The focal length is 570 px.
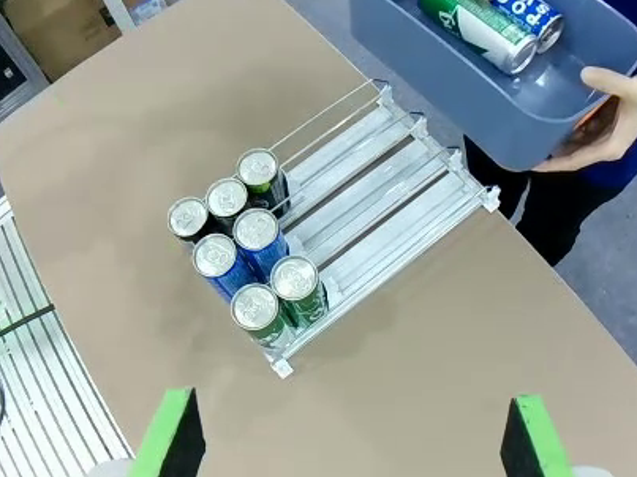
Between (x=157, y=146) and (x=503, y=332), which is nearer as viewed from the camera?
(x=503, y=332)

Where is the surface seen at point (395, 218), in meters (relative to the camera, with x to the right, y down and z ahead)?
(0.105, -0.027, 0.772)

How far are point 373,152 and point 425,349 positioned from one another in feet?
0.968

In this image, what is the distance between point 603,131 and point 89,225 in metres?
0.718

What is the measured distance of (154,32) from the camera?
3.189ft

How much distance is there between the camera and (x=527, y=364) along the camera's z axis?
2.231 feet

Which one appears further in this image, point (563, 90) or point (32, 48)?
point (32, 48)

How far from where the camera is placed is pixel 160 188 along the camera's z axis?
33.17 inches

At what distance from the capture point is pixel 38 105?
944mm

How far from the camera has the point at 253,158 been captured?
697 mm

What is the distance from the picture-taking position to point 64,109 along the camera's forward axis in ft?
3.054

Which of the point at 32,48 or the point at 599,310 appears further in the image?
the point at 32,48

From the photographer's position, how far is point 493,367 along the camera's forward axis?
2.244 ft

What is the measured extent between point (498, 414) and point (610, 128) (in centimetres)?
37.4

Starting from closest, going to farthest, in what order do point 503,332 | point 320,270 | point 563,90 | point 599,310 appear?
point 563,90 < point 503,332 < point 320,270 < point 599,310

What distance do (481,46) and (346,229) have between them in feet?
1.041

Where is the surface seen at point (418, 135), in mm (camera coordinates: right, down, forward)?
(145, -152, 817)

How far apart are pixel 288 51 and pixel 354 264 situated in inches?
15.65

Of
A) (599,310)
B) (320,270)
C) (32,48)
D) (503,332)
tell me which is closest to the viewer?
(503,332)

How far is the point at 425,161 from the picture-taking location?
80.1 centimetres

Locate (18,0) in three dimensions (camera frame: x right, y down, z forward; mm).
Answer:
(-1146, -900, 1823)

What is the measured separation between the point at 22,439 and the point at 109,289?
13.51 inches

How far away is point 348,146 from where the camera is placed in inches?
32.56
